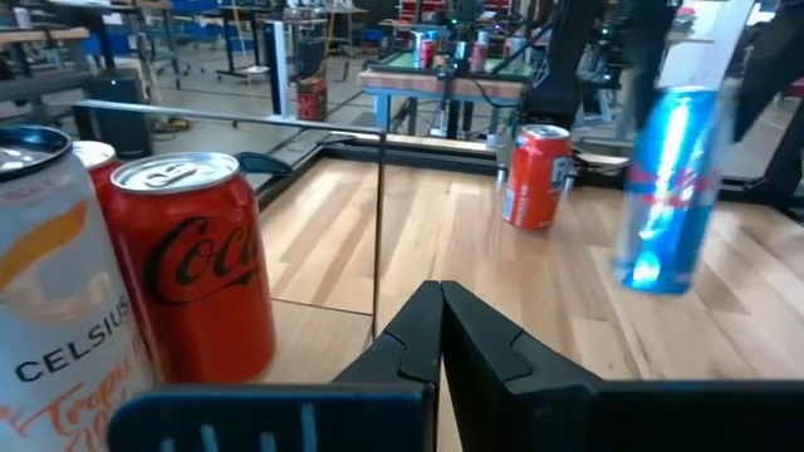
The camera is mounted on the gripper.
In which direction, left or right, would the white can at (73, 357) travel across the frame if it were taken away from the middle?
left
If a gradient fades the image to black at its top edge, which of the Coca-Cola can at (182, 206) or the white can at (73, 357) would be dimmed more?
the Coca-Cola can
